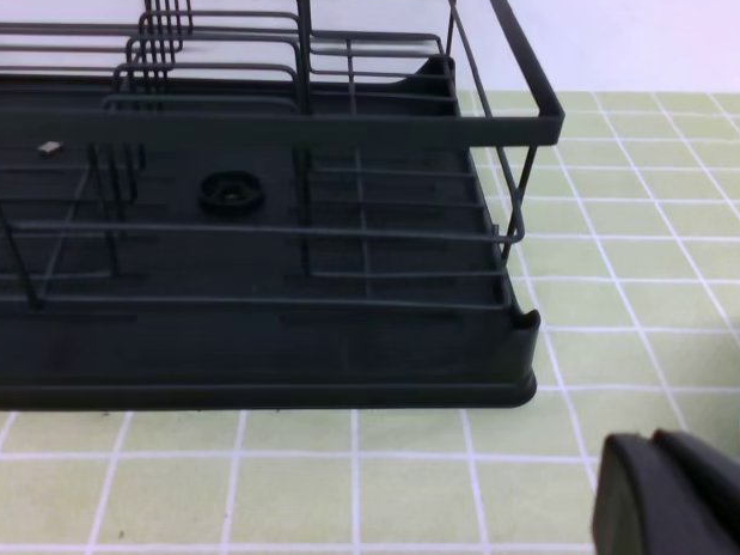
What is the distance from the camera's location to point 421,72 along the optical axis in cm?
54.4

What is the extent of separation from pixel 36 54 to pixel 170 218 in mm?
219

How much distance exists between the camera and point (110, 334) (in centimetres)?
32.6

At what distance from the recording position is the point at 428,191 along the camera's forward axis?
44.0 cm

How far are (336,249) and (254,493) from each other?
5.96 inches

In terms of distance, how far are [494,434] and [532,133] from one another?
12.6 centimetres

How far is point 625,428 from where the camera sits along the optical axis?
322mm

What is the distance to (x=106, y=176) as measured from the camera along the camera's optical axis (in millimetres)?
422

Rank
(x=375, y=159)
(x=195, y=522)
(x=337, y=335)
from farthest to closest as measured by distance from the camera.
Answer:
(x=375, y=159), (x=337, y=335), (x=195, y=522)

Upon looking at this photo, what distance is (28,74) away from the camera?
50.9 centimetres

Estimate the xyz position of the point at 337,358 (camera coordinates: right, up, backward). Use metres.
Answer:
(-0.015, -0.037, -0.327)

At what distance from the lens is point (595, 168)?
0.495 meters

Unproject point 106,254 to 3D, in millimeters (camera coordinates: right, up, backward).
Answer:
(-133, 12, -367)

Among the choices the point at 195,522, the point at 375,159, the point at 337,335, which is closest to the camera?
the point at 195,522

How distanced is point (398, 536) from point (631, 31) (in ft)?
1.463

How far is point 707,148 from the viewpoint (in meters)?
0.531

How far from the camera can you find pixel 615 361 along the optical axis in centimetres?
35.3

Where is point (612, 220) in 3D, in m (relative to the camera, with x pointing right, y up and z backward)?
(0.147, 0.034, -0.448)

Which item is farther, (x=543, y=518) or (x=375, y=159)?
(x=375, y=159)

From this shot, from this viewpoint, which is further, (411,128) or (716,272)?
(716,272)

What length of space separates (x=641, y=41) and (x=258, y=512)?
1.540 ft

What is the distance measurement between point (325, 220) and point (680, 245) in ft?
0.687
